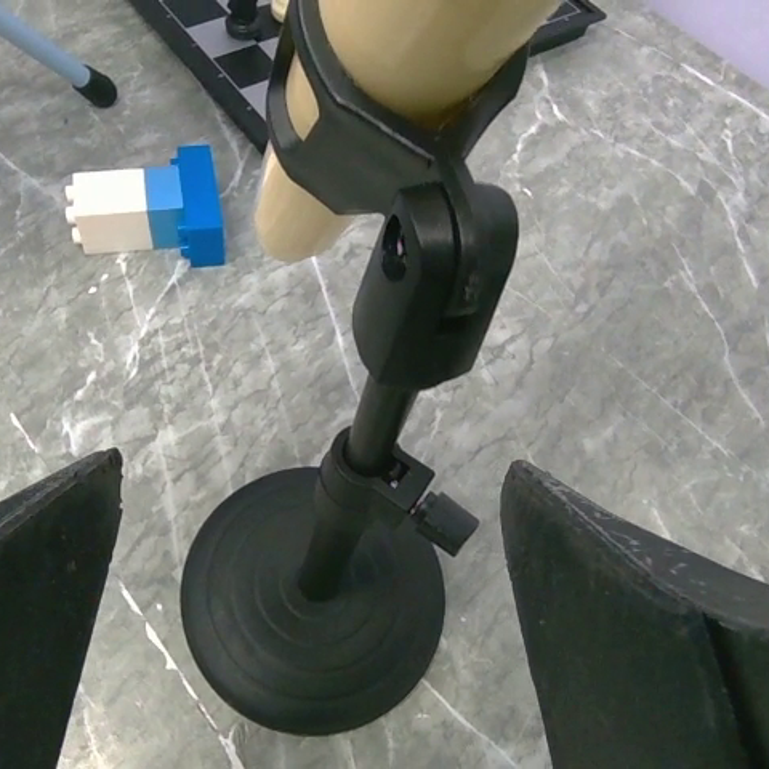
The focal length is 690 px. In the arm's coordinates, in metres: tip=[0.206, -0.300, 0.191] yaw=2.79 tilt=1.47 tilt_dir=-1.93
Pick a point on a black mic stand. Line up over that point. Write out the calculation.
Black mic stand: pixel (310, 580)
Where the gripper would land: (271, 642)
Gap right in the picture ~ 0.013 m
Gap up in the picture ~ 0.020 m
Picture right, in the arm's axes = (cos(yaw), sin(yaw)) = (cos(2.79), sin(2.79)) = (-0.939, 0.344)
Picture up, in the arm's axes = (-sin(yaw), cos(yaw)) = (-0.344, -0.939)
Move = gap right * picture right + gap up * picture up = 0.013 * (-0.939, 0.344) + 0.020 * (-0.344, -0.939) = (-0.019, -0.014) m
Target = tip + move = (0.206, -0.300) + (-0.019, -0.014) = (0.187, -0.314) m
Distance to move = sqrt((-0.019)**2 + (-0.014)**2) = 0.024 m
Lined up before the move (within 0.02 m)? 0.024 >= 0.02, so no
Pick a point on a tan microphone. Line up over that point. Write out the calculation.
Tan microphone: pixel (418, 48)
Where the gripper would land: (271, 642)
Gap right in the picture ~ 0.006 m
Gap up in the picture ~ 0.030 m
Picture right, in the arm's axes = (cos(yaw), sin(yaw)) = (cos(2.79), sin(2.79)) = (-0.939, 0.344)
Picture up, in the arm's axes = (-sin(yaw), cos(yaw)) = (-0.344, -0.939)
Move = gap right * picture right + gap up * picture up = 0.006 * (-0.939, 0.344) + 0.030 * (-0.344, -0.939) = (-0.016, -0.026) m
Target = tip + move = (0.206, -0.300) + (-0.016, -0.026) = (0.190, -0.326) m
Distance to move = sqrt((-0.016)**2 + (-0.026)**2) = 0.031 m
Lined up before the move (within 0.02 m)? 0.031 >= 0.02, so no
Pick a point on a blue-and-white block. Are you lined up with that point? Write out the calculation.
Blue-and-white block: pixel (140, 209)
Where the gripper would land: (271, 642)
Gap right in the picture ~ -0.087 m
Gap up in the picture ~ 0.214 m
Picture right, in the arm's axes = (cos(yaw), sin(yaw)) = (cos(2.79), sin(2.79)) = (-0.939, 0.344)
Picture up, in the arm's axes = (-sin(yaw), cos(yaw)) = (-0.344, -0.939)
Move = gap right * picture right + gap up * picture up = -0.087 * (-0.939, 0.344) + 0.214 * (-0.344, -0.939) = (0.008, -0.231) m
Target = tip + move = (0.206, -0.300) + (0.008, -0.231) = (0.214, -0.531) m
Distance to move = sqrt(0.008**2 + (-0.231)**2) = 0.231 m
Lined up (within 0.02 m)? 0.231 >= 0.02, so no
